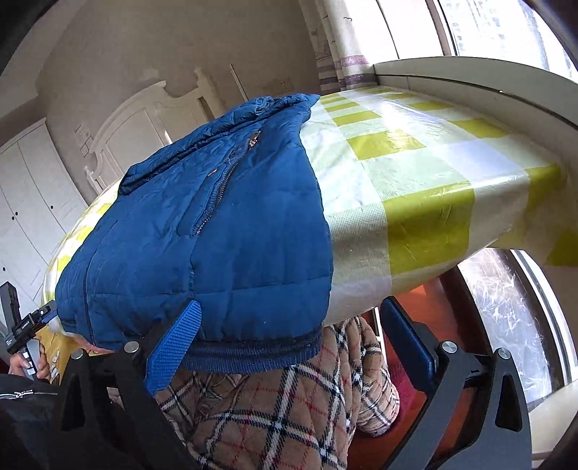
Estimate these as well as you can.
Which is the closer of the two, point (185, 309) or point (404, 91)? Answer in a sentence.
Point (185, 309) is nearer.
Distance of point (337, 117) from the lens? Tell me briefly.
Maybe 10.4 inches.
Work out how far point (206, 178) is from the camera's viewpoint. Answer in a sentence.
I'd say 7.3 inches.
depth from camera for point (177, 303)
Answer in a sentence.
The depth is 4.2 inches.
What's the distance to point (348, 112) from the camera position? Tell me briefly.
About 10.7 inches.
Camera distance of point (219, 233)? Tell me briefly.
About 4.7 inches.
